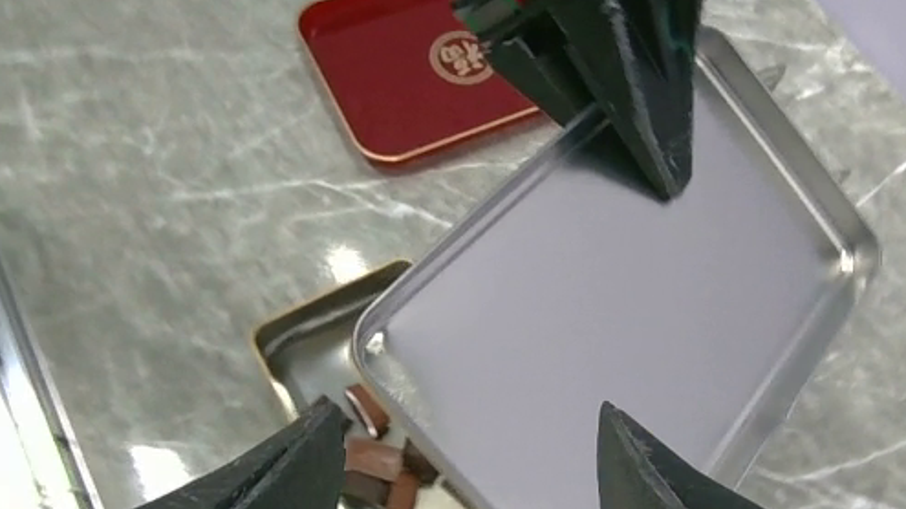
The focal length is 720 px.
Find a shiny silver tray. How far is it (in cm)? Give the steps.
Location: (577, 293)
Opposite edges: (513, 179), (761, 446)
Apparent size = √((761 - 513)² + (446 - 179)²) = 364 px
Physical size ≈ 12.4 cm
Depth = focal length × physical size / apparent size = 720 × 12.4 / 364 = 24.5 cm
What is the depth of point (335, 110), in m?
0.564
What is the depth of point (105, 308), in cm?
48.7
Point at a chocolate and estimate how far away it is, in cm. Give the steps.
Location: (377, 429)
Opposite edges: (350, 386), (385, 433)
Apparent size = √((385 - 350)² + (433 - 386)²) = 59 px
Physical size ≈ 3.7 cm
Depth = focal length × physical size / apparent size = 720 × 3.7 / 59 = 45.2 cm
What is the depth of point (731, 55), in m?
0.275
